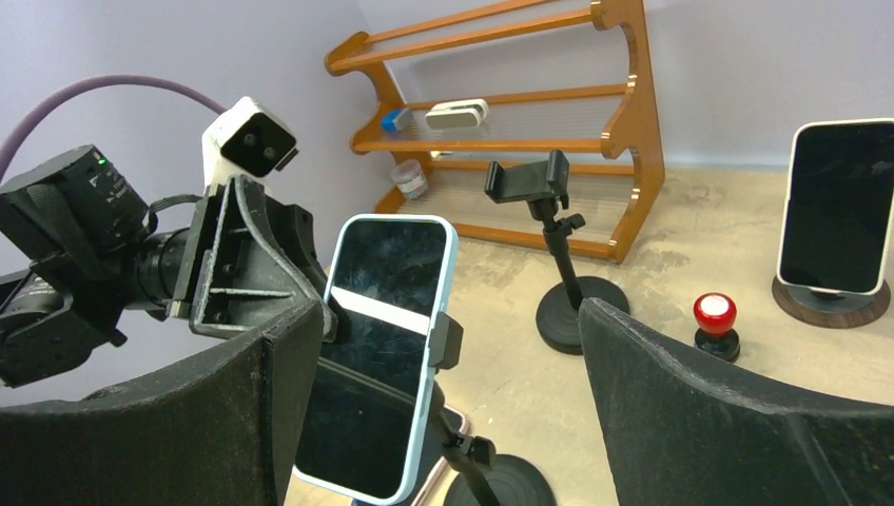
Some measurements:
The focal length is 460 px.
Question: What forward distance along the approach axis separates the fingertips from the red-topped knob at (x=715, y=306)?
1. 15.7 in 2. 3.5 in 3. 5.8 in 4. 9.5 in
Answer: 3

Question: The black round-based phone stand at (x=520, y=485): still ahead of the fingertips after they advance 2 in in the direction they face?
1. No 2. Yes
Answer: 1

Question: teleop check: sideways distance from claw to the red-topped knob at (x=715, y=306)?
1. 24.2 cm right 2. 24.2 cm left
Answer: 1

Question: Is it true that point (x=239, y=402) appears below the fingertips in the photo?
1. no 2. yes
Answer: 2

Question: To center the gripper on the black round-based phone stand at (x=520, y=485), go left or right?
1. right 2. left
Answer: 1

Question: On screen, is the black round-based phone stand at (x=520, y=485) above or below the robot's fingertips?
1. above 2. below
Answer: 2

